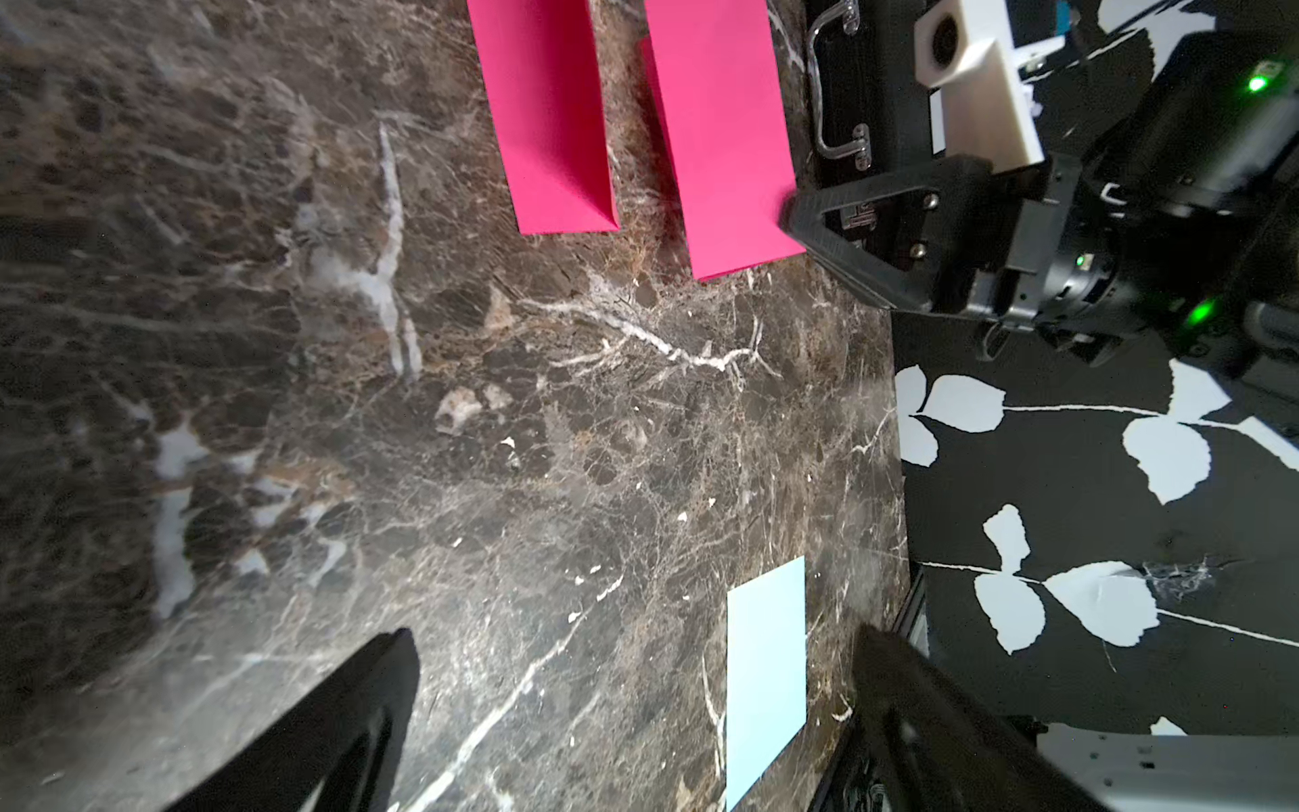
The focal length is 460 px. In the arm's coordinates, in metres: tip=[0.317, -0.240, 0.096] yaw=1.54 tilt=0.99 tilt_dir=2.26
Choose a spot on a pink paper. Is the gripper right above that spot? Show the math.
Pink paper: at (534, 38)
Going straight down, the gripper lands at: (454, 582)
Error right in the picture ≈ 0.020 m
Error up in the picture ≈ 0.189 m
Picture right, in the arm's axes = (cos(yaw), sin(yaw)) = (cos(1.54), sin(1.54)) = (0.031, 1.000)
Picture up, in the arm's axes = (-sin(yaw), cos(yaw)) = (-1.000, 0.031)
Move = error right · picture right + error up · picture up = 0.020 · (0.031, 1.000) + 0.189 · (-1.000, 0.031) = (-0.188, 0.026) m
New position = tip + move = (0.317, -0.240) + (-0.188, 0.026) = (0.129, -0.214) m
Length of the move = √((-0.188)² + 0.026²) = 0.190 m
Lined up (within 0.02 m)? 0.190 ≥ 0.02, so no
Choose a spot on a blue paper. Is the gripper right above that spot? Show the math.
Blue paper: at (764, 604)
Going straight down, the gripper lands at: (454, 582)
Error right in the picture ≈ 0.221 m
Error up in the picture ≈ -0.057 m
Picture right, in the arm's axes = (cos(yaw), sin(yaw)) = (cos(1.54), sin(1.54)) = (0.031, 1.000)
Picture up, in the arm's axes = (-sin(yaw), cos(yaw)) = (-1.000, 0.031)
Move = error right · picture right + error up · picture up = 0.221 · (0.031, 1.000) + (-0.057) · (-1.000, 0.031) = (0.064, 0.219) m
New position = tip + move = (0.317, -0.240) + (0.064, 0.219) = (0.381, -0.021) m
Length of the move = √(0.064² + 0.219²) = 0.228 m
Lined up (within 0.02 m)? 0.228 ≥ 0.02, so no
